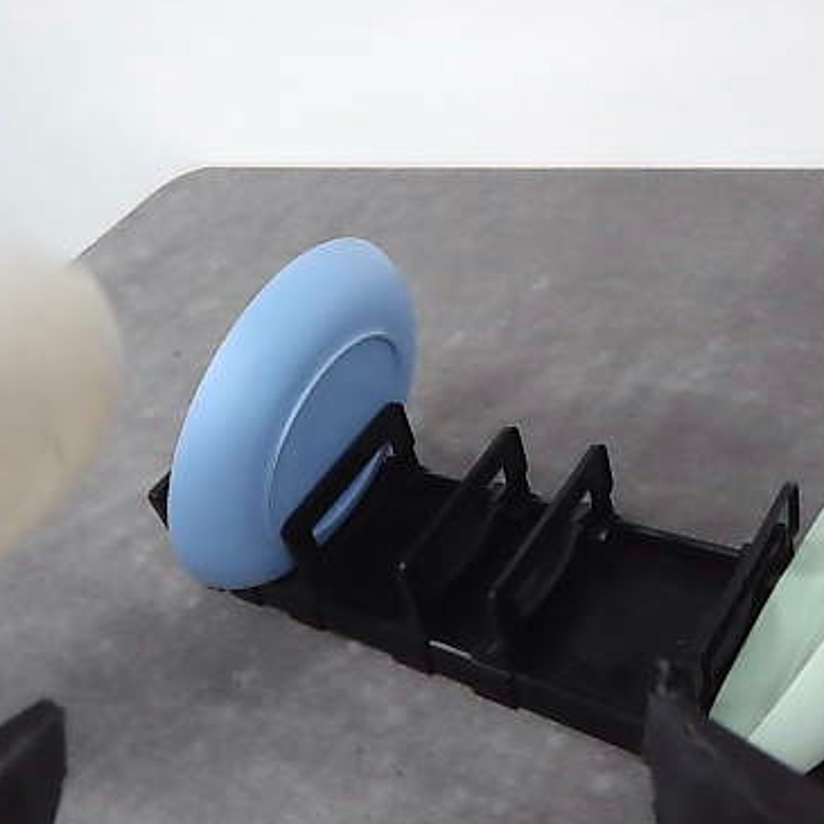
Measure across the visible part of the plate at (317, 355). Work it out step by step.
Actual size ~ 18.4 cm
Opposite edges: (182, 562), (389, 260)
Apparent size = sqrt((389 - 182)**2 + (562 - 260)**2) = 366 px
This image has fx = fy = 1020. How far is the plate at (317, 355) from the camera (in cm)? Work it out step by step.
Depth = focal length * actual size / apparent size = 1020 * 18.4 / 366 = 51.3 cm
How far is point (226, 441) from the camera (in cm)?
45.7
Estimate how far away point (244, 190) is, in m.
1.04
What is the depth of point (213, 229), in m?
1.00
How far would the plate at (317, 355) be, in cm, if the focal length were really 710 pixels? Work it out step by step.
Depth = focal length * actual size / apparent size = 710 * 18.4 / 366 = 35.7 cm
